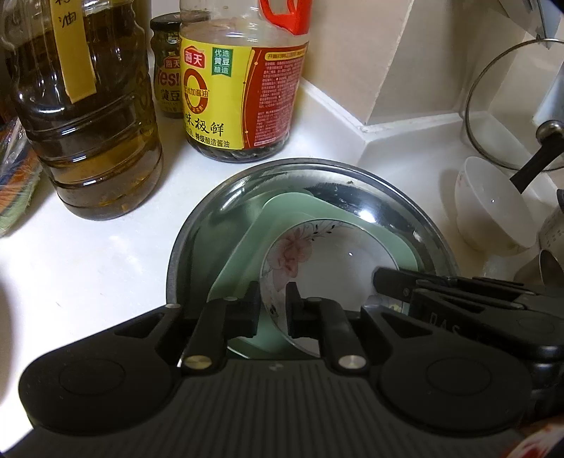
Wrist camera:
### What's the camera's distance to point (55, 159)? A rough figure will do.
135 millimetres

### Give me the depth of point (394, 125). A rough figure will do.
240 millimetres

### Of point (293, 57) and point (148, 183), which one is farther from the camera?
Point (148, 183)

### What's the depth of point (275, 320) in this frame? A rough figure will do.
153 millimetres

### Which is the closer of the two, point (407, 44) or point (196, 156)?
Point (407, 44)

